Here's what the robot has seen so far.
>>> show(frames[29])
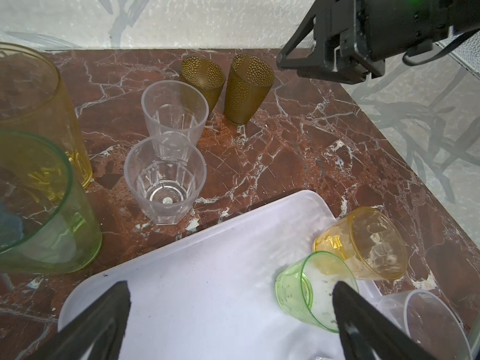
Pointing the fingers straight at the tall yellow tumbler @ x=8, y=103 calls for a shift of 20.1cm left and 6.3cm up.
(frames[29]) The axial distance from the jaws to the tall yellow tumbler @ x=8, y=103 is 12.8cm.
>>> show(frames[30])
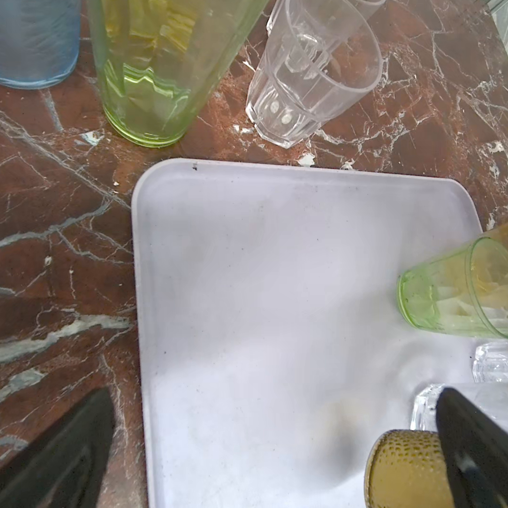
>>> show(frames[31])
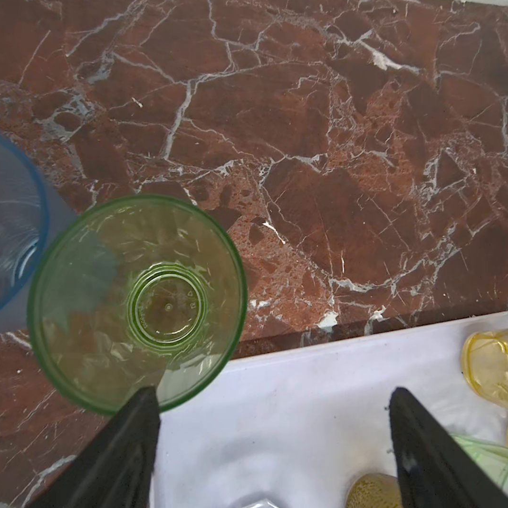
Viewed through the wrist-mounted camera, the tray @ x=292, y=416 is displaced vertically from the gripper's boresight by 16.0cm down.
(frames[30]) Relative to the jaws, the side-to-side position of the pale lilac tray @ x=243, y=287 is 2.4cm left.
